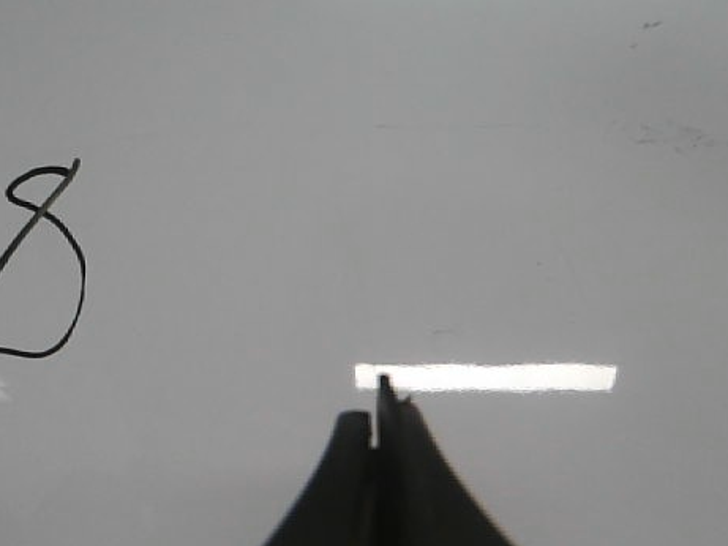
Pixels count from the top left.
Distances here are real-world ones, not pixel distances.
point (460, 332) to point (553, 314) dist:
0.042m
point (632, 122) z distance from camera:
0.357m
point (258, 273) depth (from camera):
0.358m
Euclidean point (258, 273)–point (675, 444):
0.195m
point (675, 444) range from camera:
0.330m
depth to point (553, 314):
0.344m
